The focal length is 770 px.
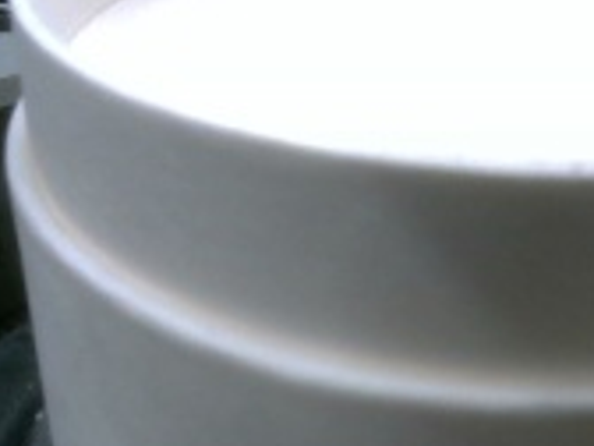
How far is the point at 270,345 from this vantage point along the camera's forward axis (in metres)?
0.042

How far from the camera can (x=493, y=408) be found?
4.0 centimetres

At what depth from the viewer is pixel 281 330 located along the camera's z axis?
41 millimetres

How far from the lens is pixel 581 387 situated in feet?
0.132

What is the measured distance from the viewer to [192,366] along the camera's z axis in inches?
1.71

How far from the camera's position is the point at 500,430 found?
4.1cm
